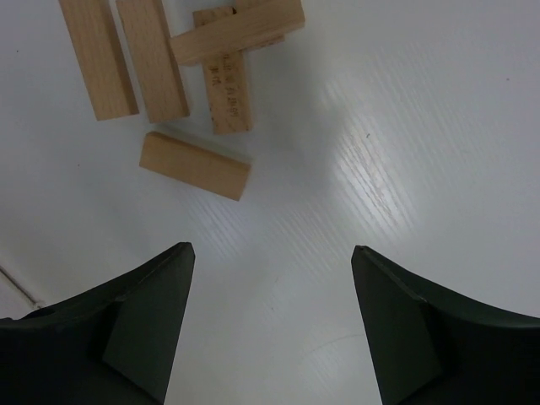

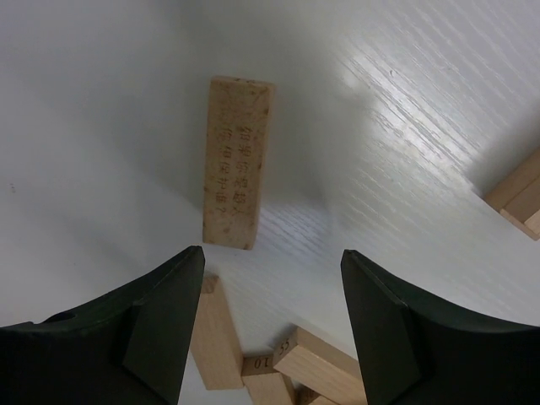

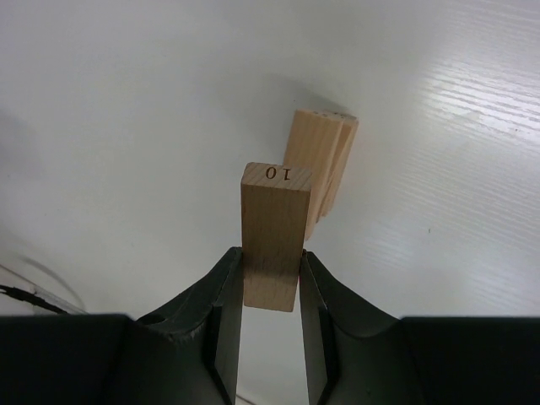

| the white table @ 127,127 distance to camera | 13.2 in |
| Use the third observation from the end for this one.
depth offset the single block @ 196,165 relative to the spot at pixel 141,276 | 5.0 in |
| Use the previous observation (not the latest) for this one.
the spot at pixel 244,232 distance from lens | 6.1 in |
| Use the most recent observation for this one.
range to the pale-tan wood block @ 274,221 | 4.7 in |
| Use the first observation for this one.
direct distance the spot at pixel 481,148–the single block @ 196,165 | 7.8 in |
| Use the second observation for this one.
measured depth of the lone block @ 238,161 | 5.5 in |
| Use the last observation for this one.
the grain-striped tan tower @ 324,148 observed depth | 7.5 in |
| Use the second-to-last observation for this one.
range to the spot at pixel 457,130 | 5.5 in |
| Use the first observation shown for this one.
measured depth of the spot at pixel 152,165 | 9.2 in |
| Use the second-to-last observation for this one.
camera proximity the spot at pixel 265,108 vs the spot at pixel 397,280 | the spot at pixel 397,280 |
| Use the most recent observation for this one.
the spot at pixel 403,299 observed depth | 11.9 in |
